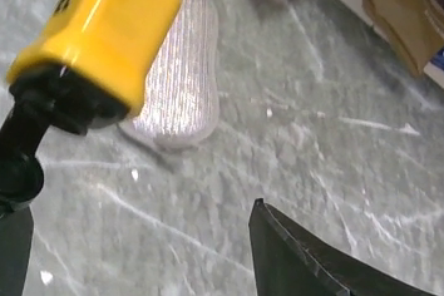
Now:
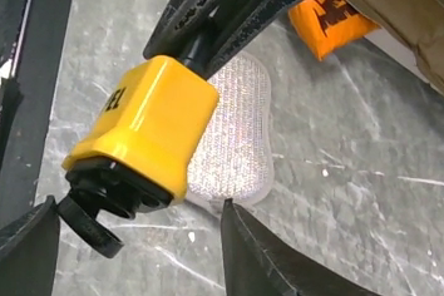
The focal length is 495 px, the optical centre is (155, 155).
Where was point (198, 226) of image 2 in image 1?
[142, 164]
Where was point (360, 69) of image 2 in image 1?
[307, 9]
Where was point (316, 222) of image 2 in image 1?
[259, 161]
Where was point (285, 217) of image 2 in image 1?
[229, 156]
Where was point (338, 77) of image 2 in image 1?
[285, 16]
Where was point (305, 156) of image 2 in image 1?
[250, 95]
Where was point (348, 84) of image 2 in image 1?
[294, 24]
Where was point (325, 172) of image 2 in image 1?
[269, 112]
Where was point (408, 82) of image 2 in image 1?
[352, 24]
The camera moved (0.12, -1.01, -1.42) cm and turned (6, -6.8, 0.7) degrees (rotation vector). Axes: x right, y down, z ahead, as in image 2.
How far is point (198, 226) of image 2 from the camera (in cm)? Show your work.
In image 1: (142, 164)
Lens distortion: small
With the camera's turn undone = (142, 164) rotated by (-6, 6.8, -0.7) degrees = (201, 216)
Disparity in y = 216 - 226 = -10 px
Pixels from centre = 216 - 155 = 61 px
Depth = (focal length · move down - pixels from centre · move ahead) / disparity = (495 · (-1.01) - 61 · (-1.42)) / (-10) = (-499.95 - (-86.62)) / (-10) = -413.33 / (-10) = 41.3 cm
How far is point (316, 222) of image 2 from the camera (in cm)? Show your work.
In image 1: (259, 161)
Lens distortion: small
With the camera's turn undone = (259, 161) rotated by (-6, 6.8, -0.7) degrees = (324, 213)
Disparity in y = 213 - 222 = -9 px, too small to triangulate
Estimated depth ≈ 44.2 cm
